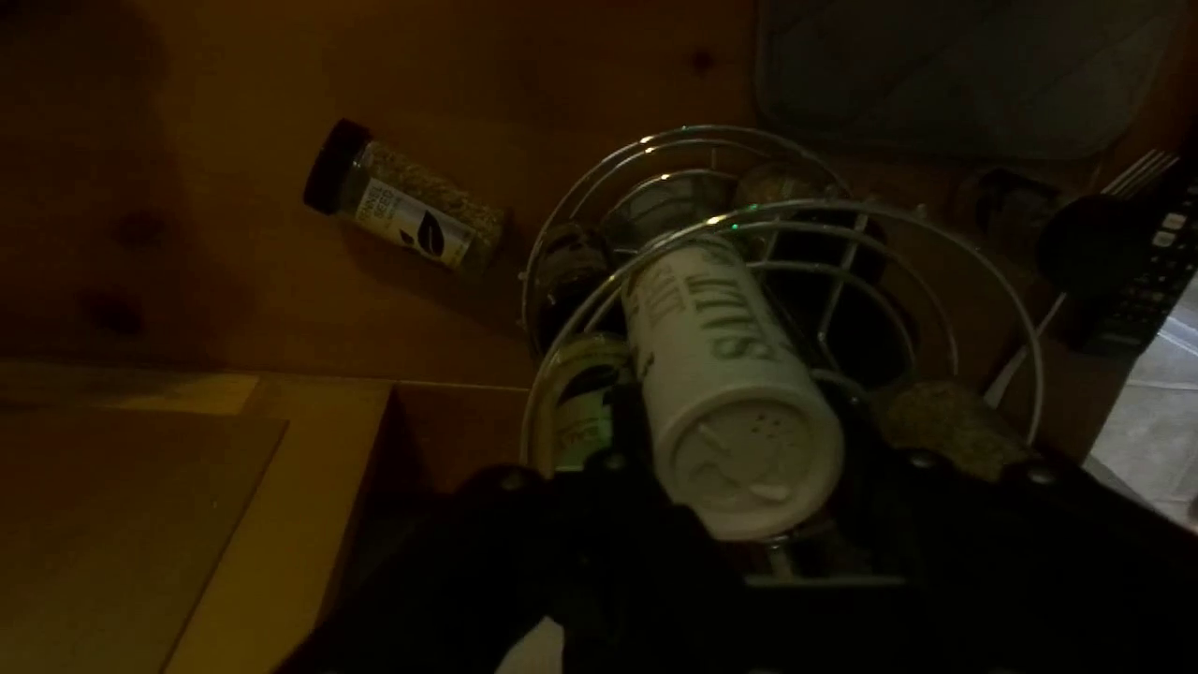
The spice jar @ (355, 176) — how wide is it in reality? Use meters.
0.039
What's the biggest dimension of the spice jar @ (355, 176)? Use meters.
0.088
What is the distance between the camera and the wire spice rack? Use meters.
0.357
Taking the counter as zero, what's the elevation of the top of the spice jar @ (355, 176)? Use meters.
0.042
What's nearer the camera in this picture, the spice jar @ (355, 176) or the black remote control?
spice jar
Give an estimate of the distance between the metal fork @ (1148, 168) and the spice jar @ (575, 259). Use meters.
0.316
